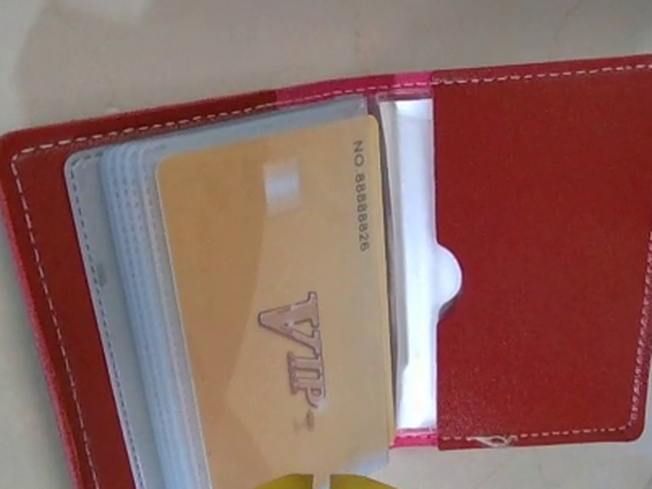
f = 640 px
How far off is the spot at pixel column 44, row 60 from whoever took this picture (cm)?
10.5
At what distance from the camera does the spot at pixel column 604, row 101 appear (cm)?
14.3
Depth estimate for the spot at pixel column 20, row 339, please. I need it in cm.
11.1
